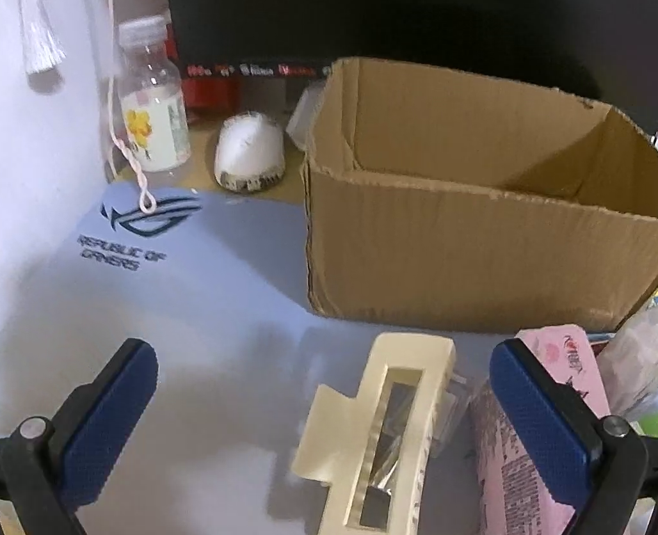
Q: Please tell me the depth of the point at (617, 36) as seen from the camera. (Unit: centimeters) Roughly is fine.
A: Around 20 centimeters
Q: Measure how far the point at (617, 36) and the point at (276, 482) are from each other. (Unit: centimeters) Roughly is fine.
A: Around 37 centimeters
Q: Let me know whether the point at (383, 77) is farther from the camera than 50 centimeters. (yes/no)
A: No
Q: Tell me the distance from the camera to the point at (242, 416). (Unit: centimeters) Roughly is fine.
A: Around 19 centimeters
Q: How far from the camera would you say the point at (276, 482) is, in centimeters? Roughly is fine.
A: Around 17 centimeters
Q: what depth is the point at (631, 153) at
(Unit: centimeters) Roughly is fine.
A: Around 22 centimeters
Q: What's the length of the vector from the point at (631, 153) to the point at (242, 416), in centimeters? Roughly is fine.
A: Around 32 centimeters
